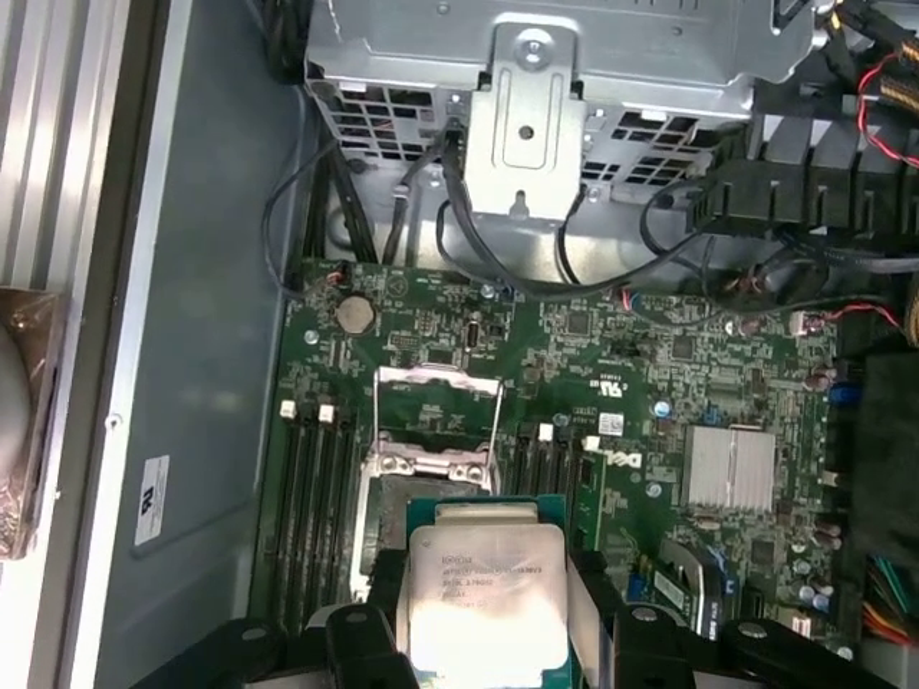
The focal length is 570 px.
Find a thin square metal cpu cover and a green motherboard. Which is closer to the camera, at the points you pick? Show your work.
Thin square metal cpu cover: pixel (486, 584), depth ≈ 15.5 cm
Green motherboard: pixel (623, 412), depth ≈ 31.1 cm
Compare the depths: 15.5 < 31.1
Answer: thin square metal cpu cover
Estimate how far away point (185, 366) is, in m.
0.217
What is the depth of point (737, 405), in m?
0.310
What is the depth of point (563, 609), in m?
0.154
